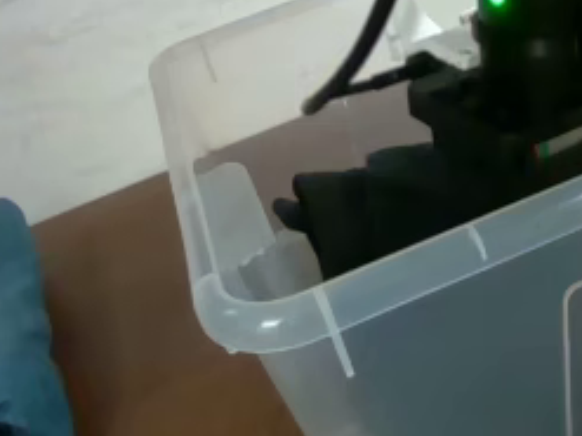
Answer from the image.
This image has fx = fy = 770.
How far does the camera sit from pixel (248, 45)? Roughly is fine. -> 43 centimeters
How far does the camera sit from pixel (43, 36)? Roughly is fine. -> 57 centimeters
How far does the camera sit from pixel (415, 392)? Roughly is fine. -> 23 centimeters
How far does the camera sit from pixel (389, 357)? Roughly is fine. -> 22 centimeters
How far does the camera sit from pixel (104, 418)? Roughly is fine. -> 40 centimeters
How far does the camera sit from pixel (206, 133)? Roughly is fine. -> 44 centimeters
